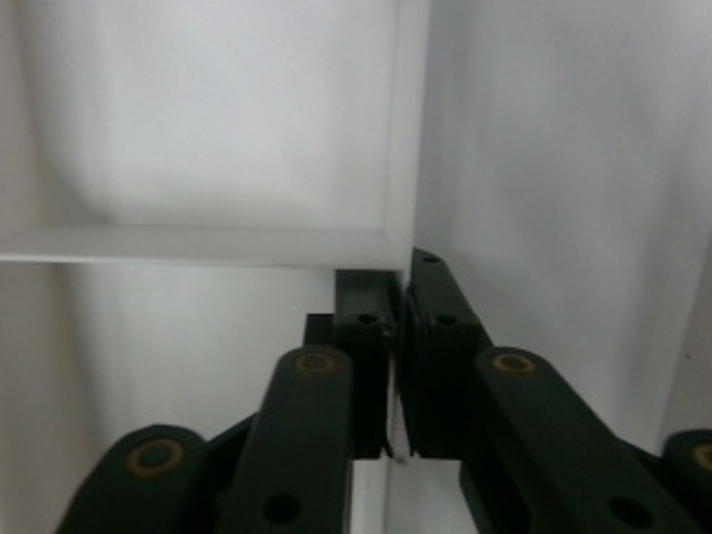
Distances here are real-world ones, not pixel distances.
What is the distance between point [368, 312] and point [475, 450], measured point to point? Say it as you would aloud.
three centimetres
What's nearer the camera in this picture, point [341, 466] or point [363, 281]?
point [341, 466]
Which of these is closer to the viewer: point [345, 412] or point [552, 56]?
point [345, 412]
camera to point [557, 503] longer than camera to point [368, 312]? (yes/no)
no
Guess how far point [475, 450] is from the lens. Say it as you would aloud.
seven centimetres
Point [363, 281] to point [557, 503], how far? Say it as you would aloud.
five centimetres
